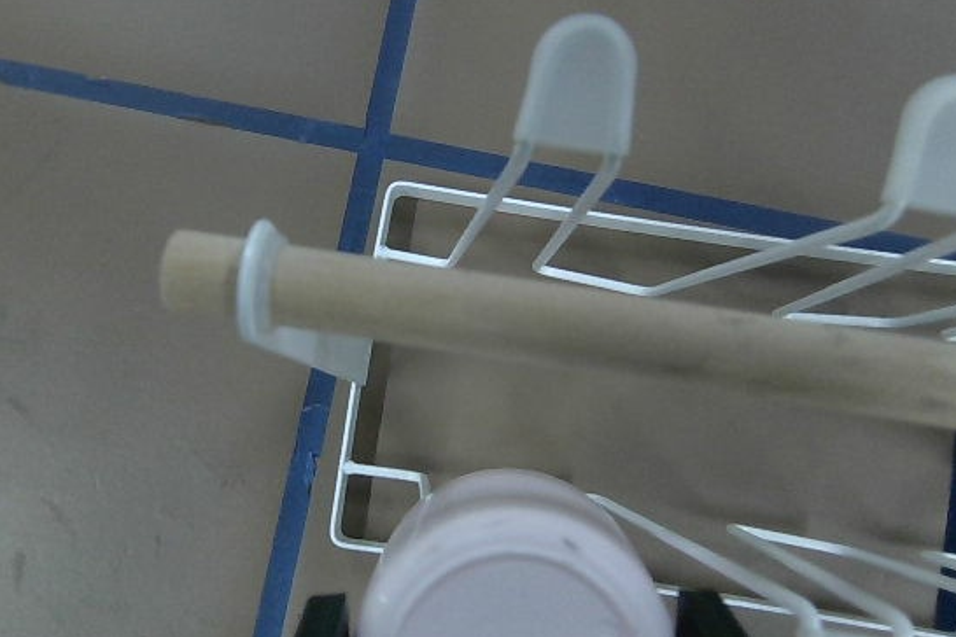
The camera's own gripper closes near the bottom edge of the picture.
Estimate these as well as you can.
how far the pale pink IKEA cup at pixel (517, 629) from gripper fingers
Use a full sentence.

The pale pink IKEA cup at pixel (517, 629) lies roughly 0.9 inches from the fingertips.

